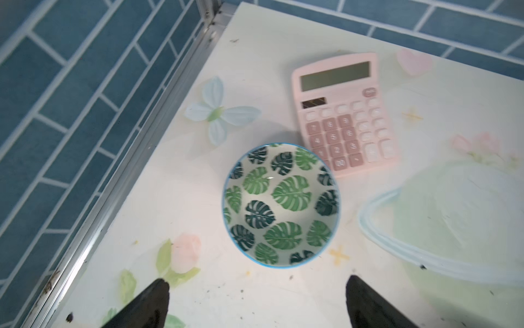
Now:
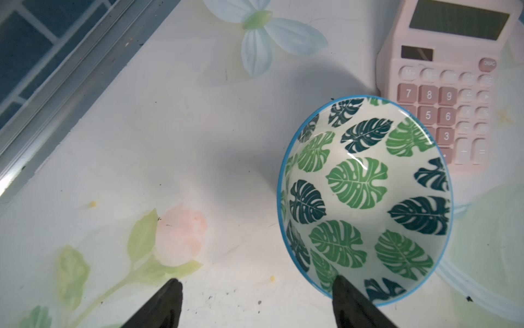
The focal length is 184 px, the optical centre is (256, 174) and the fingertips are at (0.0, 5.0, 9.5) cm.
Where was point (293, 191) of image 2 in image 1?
[248, 208]
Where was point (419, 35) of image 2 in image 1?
[311, 92]
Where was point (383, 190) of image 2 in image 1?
[310, 194]
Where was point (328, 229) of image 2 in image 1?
[278, 229]
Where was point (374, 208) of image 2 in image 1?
[307, 208]
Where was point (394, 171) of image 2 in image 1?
[310, 180]
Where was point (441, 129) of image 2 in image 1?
[347, 143]
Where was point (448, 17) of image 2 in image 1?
[326, 77]
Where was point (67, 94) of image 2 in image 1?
[121, 183]
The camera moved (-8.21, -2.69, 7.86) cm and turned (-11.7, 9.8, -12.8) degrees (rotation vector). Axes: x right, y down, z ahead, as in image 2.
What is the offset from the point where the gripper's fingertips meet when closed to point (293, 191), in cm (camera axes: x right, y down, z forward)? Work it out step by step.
In image 1: (248, 208)
Lens distortion: small
With the camera's turn undone = (248, 208) rotated by (11.7, -9.8, 12.8) degrees = (213, 164)
Disparity in x = 213 - 293 = -80 px
Pixels from centre = 213 - 256 = -43 px
Depth = (focal length × move right - pixels from centre × move ahead) / disparity = (184 × (-8.21) - (-43) × 7.86) / (-80) = (-1510.64 - (-337.98)) / (-80) = -1172.66 / (-80) = 14.7 cm
Right of the camera ≈ 3.0 cm
Down from the camera ≈ 1.2 cm
From the fingertips = (right, down, depth) - fingertips = (3.0, 1.2, 14.7) - (0.0, 5.0, 9.5) = (3.0, -3.8, 5.2) cm
Is that point where the fingertips would close? no
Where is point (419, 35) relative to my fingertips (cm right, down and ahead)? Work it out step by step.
In image 1: (311, 92)
Lens distortion: small
With the camera's turn undone = (311, 92) rotated by (11.7, -9.8, 12.8) degrees = (304, 60)
Disparity in x = 304 - 419 = -115 px
Pixels from centre = 304 - 256 = 48 px
Depth = (focal length × move right - pixels from centre × move ahead) / disparity = (184 × (-8.21) - 48 × 7.86) / (-115) = (-1510.64 - 377.28) / (-115) = -1887.92 / (-115) = 16.4 cm
Right of the camera ≈ 14.5 cm
Down from the camera ≈ -11.7 cm
From the fingertips = (right, down, depth) - fingertips = (14.5, -11.7, 16.4) - (0.0, 5.0, 9.5) = (14.5, -16.7, 6.9) cm
Is that point where the fingertips would close? no
